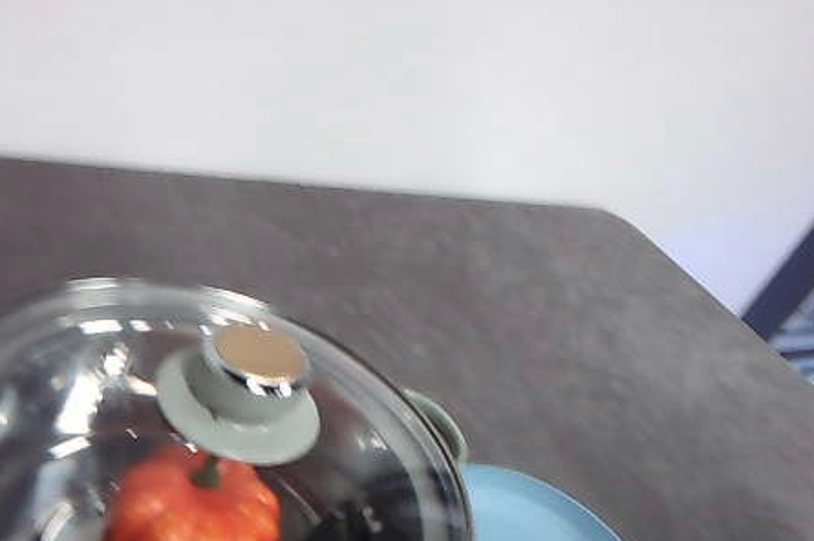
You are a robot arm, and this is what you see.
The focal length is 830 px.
Question: If the green stem located at (203, 477)'s image x-coordinate (increasing rightward) were mistakenly reported using the lid located at (33, 413)'s, would the value be too large or too small?
a. too small
b. too large
Answer: a.

Question: After spinning the image half a turn, is the lid located at (33, 413) on the left-hand side?
a. no
b. yes
Answer: a.

